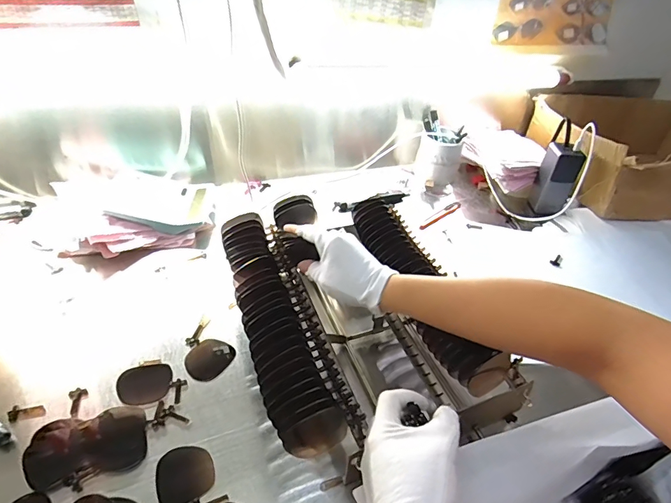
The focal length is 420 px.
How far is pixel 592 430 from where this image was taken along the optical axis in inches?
15.24

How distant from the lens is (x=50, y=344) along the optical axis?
0.504 metres

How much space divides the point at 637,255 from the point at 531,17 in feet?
1.674

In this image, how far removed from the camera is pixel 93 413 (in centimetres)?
43.8

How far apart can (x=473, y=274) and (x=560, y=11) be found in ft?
1.968

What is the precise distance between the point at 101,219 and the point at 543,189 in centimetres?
75.5

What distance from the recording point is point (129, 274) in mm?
602

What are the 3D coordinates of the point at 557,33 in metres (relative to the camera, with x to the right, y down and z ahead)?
(0.471, -0.461, 0.858)

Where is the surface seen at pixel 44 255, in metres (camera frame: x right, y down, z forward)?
(-0.404, 0.005, 0.618)

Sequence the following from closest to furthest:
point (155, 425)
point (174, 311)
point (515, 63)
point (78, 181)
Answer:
point (155, 425) → point (174, 311) → point (78, 181) → point (515, 63)

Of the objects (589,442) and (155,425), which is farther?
(155,425)

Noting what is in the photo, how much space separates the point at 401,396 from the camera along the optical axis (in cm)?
35.5

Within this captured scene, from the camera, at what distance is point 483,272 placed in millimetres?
696

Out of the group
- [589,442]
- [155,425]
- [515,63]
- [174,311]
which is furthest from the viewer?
[515,63]

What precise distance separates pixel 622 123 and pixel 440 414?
1.037 metres

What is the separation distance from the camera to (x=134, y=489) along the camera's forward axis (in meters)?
0.384

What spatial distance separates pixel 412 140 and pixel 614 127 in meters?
0.564

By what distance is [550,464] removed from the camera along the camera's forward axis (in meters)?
0.386

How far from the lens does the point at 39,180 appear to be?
0.730 metres

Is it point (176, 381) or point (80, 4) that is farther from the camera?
point (80, 4)

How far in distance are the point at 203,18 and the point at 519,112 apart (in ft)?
2.296

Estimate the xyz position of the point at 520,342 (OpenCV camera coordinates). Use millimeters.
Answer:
(157, 77, 346)

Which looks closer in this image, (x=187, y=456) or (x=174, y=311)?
(x=187, y=456)
